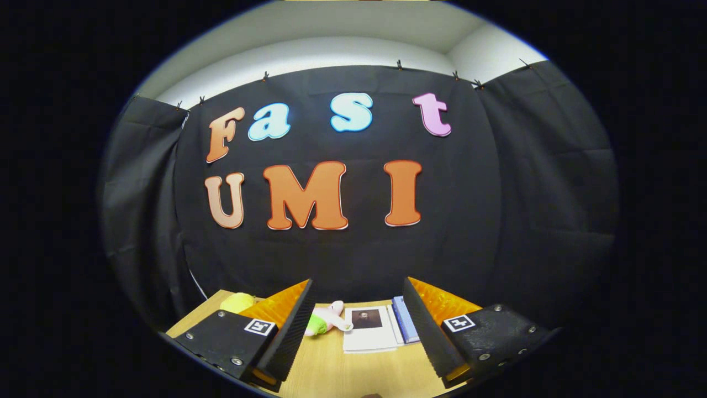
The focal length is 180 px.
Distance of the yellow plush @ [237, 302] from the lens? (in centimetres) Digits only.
49
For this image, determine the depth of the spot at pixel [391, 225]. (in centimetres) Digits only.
79
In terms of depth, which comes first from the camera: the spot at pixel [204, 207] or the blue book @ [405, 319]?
blue book @ [405, 319]
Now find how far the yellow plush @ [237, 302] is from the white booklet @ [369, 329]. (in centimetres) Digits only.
51
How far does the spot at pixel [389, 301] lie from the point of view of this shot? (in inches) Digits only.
27
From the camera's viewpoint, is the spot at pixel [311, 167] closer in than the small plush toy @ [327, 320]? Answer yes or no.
No
